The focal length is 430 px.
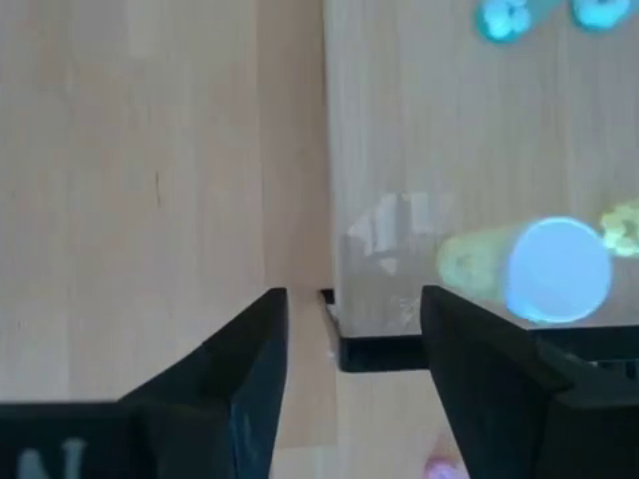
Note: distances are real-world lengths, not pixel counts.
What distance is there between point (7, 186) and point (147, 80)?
0.417ft

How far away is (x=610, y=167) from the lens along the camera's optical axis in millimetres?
172

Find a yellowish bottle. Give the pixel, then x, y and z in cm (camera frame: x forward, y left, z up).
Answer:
(555, 271), at (10.7, -5.8, -0.8)

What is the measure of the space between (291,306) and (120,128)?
180 millimetres

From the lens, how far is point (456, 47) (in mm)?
171

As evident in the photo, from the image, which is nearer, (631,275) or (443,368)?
(443,368)

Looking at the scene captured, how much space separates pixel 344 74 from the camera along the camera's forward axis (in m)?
0.169

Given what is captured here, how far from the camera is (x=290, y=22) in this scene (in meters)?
0.319

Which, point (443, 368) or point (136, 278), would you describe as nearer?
point (443, 368)

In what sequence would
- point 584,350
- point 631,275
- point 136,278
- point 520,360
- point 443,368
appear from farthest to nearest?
point 136,278, point 631,275, point 584,350, point 443,368, point 520,360

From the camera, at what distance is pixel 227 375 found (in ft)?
0.206

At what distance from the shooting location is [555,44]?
0.173 meters

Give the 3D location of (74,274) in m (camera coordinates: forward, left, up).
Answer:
(0.307, 0.177, -0.025)

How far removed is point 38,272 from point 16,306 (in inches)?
1.11

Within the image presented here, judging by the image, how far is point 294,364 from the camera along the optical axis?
1.020ft

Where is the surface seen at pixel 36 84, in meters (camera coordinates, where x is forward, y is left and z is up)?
(0.310, 0.208, 0.114)

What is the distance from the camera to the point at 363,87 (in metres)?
0.170

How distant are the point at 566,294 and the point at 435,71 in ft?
0.341
